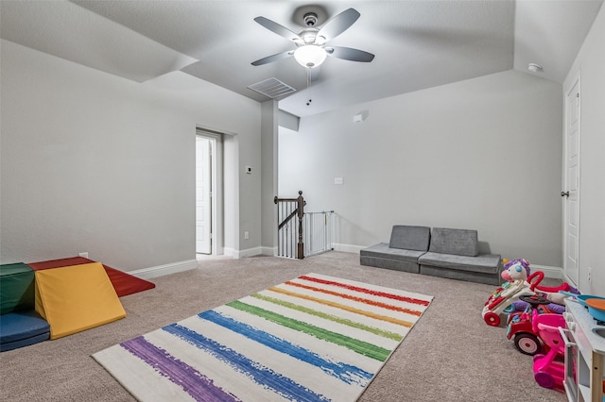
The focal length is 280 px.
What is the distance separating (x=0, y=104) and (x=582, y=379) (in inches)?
177

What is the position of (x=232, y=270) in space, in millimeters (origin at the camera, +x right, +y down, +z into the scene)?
(-1009, 996, 4055)

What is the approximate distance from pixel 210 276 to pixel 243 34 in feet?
9.55

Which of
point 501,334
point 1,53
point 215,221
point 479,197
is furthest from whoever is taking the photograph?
point 215,221

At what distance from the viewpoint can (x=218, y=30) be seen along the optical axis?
2.87m

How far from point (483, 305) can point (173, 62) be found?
4.29 m

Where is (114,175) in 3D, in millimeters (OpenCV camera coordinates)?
(-2188, -292, 3299)

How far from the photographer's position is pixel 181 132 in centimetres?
399

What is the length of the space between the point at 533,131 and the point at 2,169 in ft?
19.5

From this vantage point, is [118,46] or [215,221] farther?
[215,221]

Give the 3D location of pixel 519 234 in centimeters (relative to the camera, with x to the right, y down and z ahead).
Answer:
(298, 46, 389)

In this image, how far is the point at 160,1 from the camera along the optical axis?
241 centimetres

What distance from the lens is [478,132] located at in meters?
4.16

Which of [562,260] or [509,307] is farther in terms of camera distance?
[562,260]

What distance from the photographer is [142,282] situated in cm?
303

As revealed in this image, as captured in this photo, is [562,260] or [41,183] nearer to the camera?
[41,183]

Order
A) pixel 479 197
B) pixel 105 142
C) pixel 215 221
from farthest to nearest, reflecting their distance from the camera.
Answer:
1. pixel 215 221
2. pixel 479 197
3. pixel 105 142

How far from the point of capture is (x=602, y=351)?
104 centimetres

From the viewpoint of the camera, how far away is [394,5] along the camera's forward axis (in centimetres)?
248

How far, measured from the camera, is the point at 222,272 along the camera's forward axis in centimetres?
395

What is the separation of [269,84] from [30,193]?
3.12m

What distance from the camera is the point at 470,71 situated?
390 cm

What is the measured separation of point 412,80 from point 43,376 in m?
4.95
